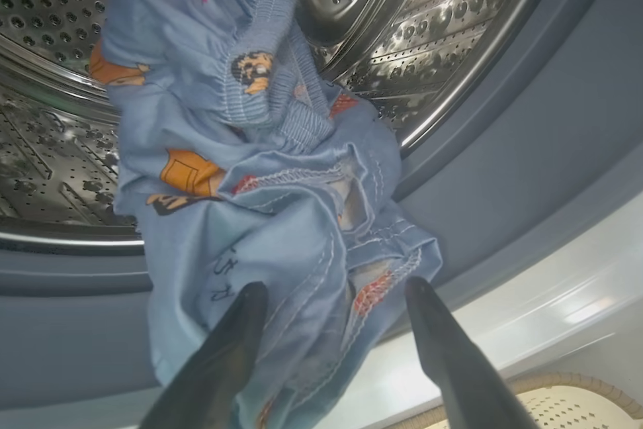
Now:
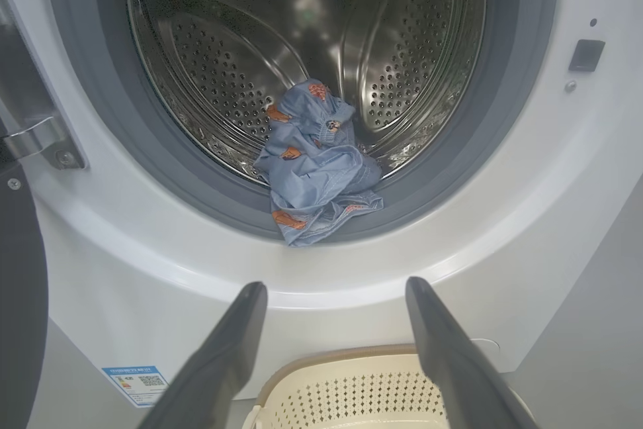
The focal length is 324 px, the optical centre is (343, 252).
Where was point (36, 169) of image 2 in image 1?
out of view
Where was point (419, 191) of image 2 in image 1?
[547, 215]
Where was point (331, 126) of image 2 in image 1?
[249, 74]
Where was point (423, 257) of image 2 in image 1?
[527, 303]
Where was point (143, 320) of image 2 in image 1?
out of view
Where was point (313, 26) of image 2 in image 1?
out of view
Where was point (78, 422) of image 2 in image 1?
out of view
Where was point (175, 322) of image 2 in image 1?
out of view
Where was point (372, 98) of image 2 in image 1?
out of view
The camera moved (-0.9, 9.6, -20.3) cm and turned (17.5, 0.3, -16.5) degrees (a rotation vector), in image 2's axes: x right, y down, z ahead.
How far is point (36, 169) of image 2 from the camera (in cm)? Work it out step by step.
In image 1: out of view, so can't triangulate
Estimated depth ~ 23.9 cm
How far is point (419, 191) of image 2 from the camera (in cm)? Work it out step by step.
In image 1: (547, 215)
Lens distortion: small
Corrected for the turn = (547, 215) rotated by (-17.5, -0.3, 16.5) degrees = (540, 376)
Disparity in y = 376 - 191 = 185 px
Pixels from centre = 376 - 252 = 124 px
Depth = (focal length * move down - pixels from centre * move ahead) / disparity = (324 * 9.6 - 124 * (-20.3)) / 185 = (3110.4 - (-2517.2)) / 185 = 5627.6 / 185 = 30.4 cm
